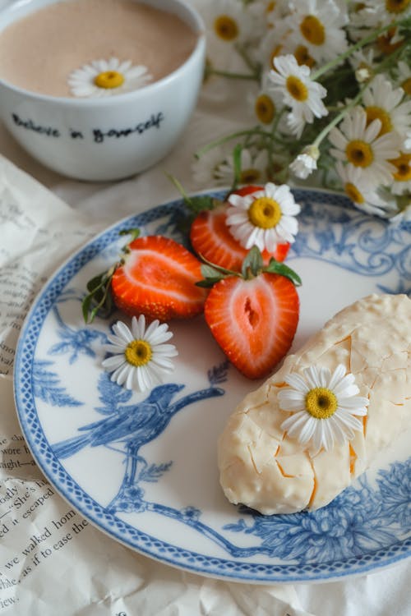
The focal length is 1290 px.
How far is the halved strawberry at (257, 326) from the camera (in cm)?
49.8
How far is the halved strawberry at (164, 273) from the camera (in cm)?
51.2
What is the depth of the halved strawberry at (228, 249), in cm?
52.8
